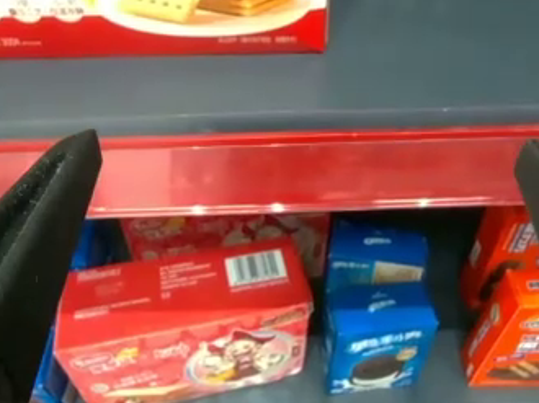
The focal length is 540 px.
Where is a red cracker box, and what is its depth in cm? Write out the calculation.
Position in the image: (183, 327)
Edge pixels: (56, 350), (311, 307)
Apparent size = √((311 − 56)² + (350 − 307)²) = 259 px
Actual size ≈ 22.8 cm
Depth = focal length × actual size ÷ apparent size = 540 × 22.8 ÷ 259 = 47.5 cm
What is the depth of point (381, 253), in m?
0.537
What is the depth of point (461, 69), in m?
0.290
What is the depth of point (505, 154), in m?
0.250
